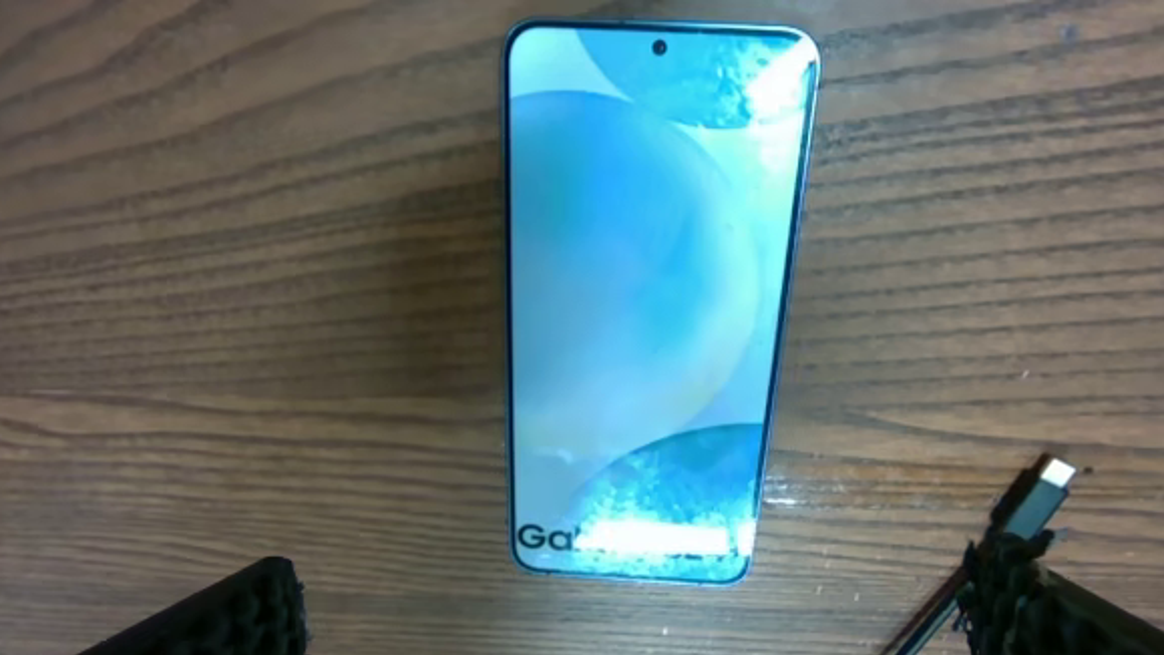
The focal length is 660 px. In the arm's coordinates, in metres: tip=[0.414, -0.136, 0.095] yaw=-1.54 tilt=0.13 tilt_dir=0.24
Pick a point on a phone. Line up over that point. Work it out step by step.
Phone: at (658, 302)
Going straight down, the gripper lands at: (625, 377)
Gap right in the image ≈ 0.009 m
Gap up in the image ≈ 0.021 m
Image right, in the arm's axes = (cos(yaw), sin(yaw)) = (cos(-1.54), sin(-1.54)) = (0.031, -1.000)
Image up, in the arm's axes = (-sin(yaw), cos(yaw)) = (1.000, 0.031)
Move = gap right × image right + gap up × image up = 0.009 × (0.031, -1.000) + 0.021 × (1.000, 0.031) = (0.021, -0.008) m
Goal = tip + move = (0.414, -0.136) + (0.021, -0.008) = (0.435, -0.144) m
Length of the move = √(0.021² + (-0.008)²) = 0.022 m
Lined up before moving (within 0.02 m)? 0.022 ≥ 0.02, so no
